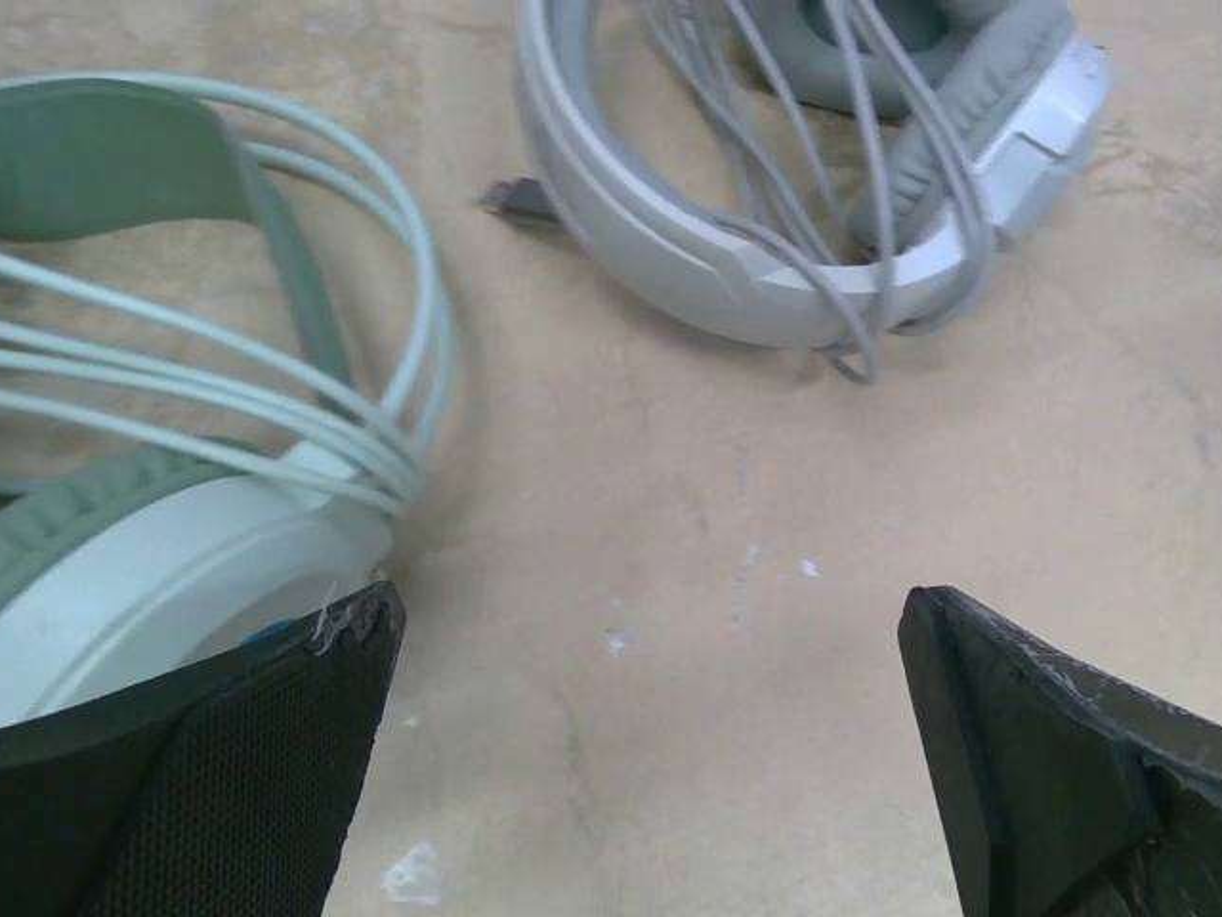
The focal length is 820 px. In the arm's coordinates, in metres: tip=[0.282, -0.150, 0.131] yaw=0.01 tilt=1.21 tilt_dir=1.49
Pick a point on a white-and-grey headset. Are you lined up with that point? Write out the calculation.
White-and-grey headset: at (146, 554)
Going straight down, the gripper lands at: (604, 681)
Offset right in the picture: about -0.096 m
Offset up in the picture: about 0.009 m
Picture right, in the arm's axes = (cos(yaw), sin(yaw)) = (cos(0.01), sin(0.01)) = (1.000, 0.010)
Picture up, in the arm's axes = (-sin(yaw), cos(yaw)) = (-0.010, 1.000)
Move = offset right * picture right + offset up * picture up = -0.096 * (1.000, 0.010) + 0.009 * (-0.010, 1.000) = (-0.096, 0.008) m
New position = tip + move = (0.282, -0.150) + (-0.096, 0.008) = (0.186, -0.142) m
Distance to move = sqrt((-0.096)^2 + 0.008^2) = 0.096 m
Lined up (within 0.02 m)? 0.096 >= 0.02, so no
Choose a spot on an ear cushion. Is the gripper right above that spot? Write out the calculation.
Ear cushion: at (84, 501)
Going straight down, the gripper lands at: (604, 681)
Offset right in the picture: about -0.110 m
Offset up in the picture: about 0.019 m
Picture right, in the arm's axes = (cos(yaw), sin(yaw)) = (cos(0.01), sin(0.01)) = (1.000, 0.010)
Picture up, in the arm's axes = (-sin(yaw), cos(yaw)) = (-0.010, 1.000)
Move = offset right * picture right + offset up * picture up = -0.110 * (1.000, 0.010) + 0.019 * (-0.010, 1.000) = (-0.110, 0.018) m
New position = tip + move = (0.282, -0.150) + (-0.110, 0.018) = (0.172, -0.132) m
Distance to move = sqrt((-0.110)^2 + 0.018^2) = 0.111 m
Lined up (within 0.02 m)? 0.111 >= 0.02, so no
